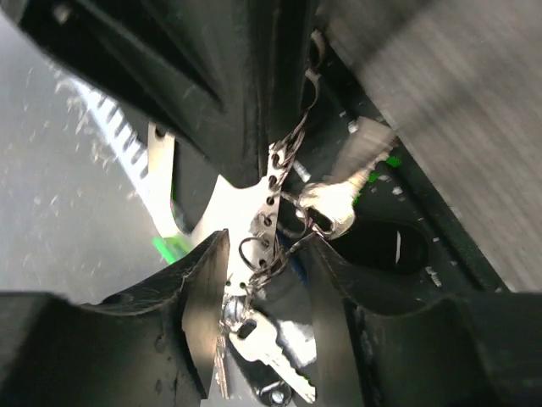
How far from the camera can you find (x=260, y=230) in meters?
0.16

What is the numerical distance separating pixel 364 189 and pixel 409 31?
6.1cm

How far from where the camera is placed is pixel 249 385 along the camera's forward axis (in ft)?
0.59

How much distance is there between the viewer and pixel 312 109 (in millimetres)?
143

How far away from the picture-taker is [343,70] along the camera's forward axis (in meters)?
0.14

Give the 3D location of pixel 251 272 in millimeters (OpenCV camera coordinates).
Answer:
(-10, 34, 164)

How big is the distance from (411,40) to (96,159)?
0.20m

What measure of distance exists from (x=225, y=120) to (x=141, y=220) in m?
0.13

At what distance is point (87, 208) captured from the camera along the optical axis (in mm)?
231

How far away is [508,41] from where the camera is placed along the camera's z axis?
0.349ft

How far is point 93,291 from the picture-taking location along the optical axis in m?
0.24

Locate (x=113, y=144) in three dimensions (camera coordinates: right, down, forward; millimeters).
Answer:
(-100, -37, 207)

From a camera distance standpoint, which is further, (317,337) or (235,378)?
(235,378)

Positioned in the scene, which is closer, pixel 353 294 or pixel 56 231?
pixel 353 294

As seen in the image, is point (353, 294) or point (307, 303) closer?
point (353, 294)

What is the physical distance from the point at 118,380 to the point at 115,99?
0.08 metres

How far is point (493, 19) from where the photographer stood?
0.352 feet
